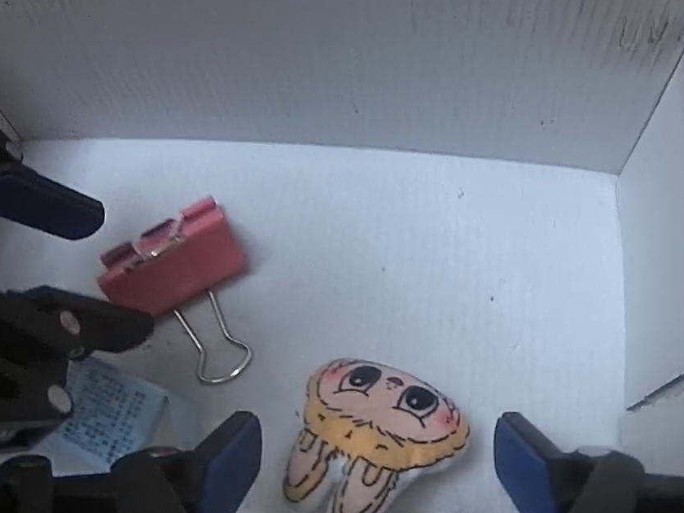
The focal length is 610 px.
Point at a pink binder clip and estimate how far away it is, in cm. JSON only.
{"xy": [191, 252], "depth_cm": 20.1}
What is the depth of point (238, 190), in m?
0.236
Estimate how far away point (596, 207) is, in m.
0.232
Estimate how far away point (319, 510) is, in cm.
18.9
